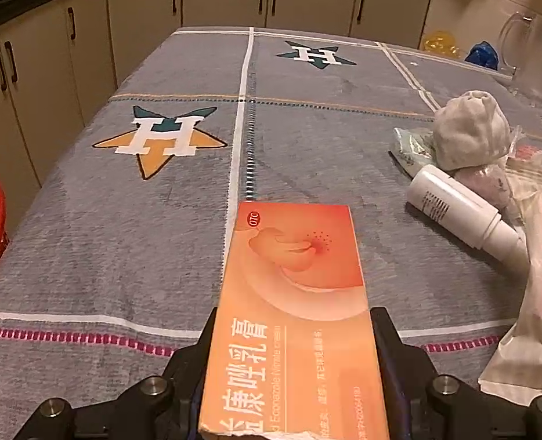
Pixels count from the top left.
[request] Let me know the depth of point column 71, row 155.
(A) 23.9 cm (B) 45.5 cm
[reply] (A) 23.9 cm
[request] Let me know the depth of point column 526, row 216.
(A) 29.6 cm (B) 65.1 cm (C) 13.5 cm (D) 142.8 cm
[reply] (C) 13.5 cm
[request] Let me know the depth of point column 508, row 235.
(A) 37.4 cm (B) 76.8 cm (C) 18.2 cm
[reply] (C) 18.2 cm
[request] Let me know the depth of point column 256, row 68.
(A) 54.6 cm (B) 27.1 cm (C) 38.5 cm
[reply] (C) 38.5 cm
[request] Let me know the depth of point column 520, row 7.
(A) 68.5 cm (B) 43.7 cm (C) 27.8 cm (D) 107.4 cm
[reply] (A) 68.5 cm
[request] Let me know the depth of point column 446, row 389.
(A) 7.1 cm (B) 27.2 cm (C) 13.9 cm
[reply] (A) 7.1 cm
